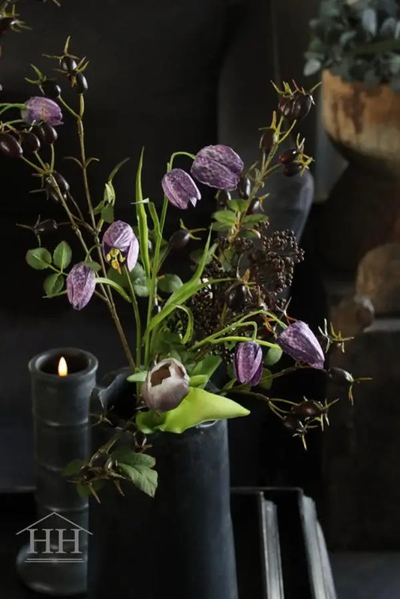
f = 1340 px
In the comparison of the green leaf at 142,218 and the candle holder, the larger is the candle holder.
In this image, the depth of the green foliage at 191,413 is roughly 4.5 feet.
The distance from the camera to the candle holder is 5.2 feet.
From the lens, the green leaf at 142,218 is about 4.6 feet away.
